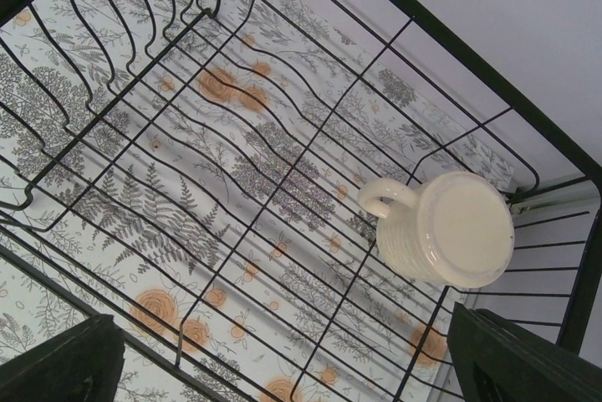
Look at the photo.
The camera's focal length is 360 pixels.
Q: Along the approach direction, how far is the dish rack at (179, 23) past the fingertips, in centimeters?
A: 36.0
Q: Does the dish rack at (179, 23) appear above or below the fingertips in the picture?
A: above
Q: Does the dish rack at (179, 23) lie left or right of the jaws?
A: left
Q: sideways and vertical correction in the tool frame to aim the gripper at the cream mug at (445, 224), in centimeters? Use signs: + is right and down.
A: [+12.7, +7.2]
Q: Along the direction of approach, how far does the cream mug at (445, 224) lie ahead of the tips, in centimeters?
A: 19.7
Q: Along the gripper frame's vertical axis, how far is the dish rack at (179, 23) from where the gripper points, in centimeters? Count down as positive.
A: -8.3
